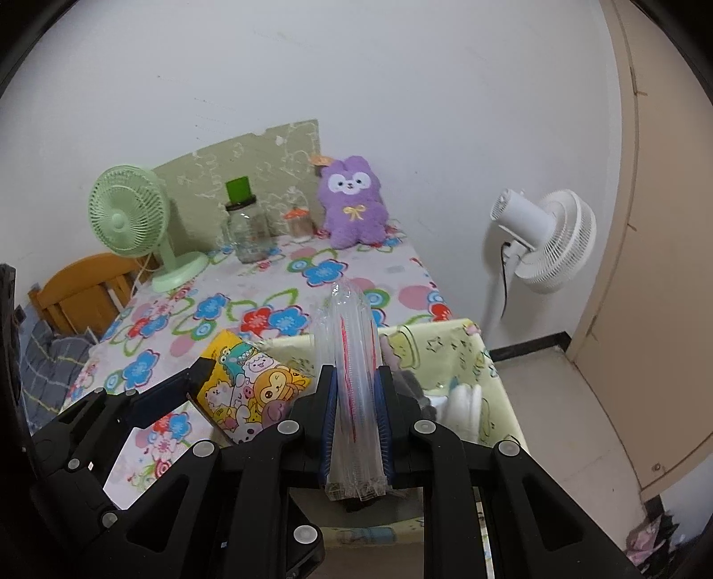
1. From this photo, how wide is the purple plush toy? Tell me briefly.
Measured across, the purple plush toy comes to 121 mm.
2. what's the real distance the white fan at 553,232 to the purple plush toy at 357,216
Answer in a sentence.
The direct distance between the white fan at 553,232 and the purple plush toy at 357,216 works out to 466 mm.
3. Camera distance of the colourful cartoon pack? Answer in a sentence.
Measured from the camera, the colourful cartoon pack is 124 mm away.
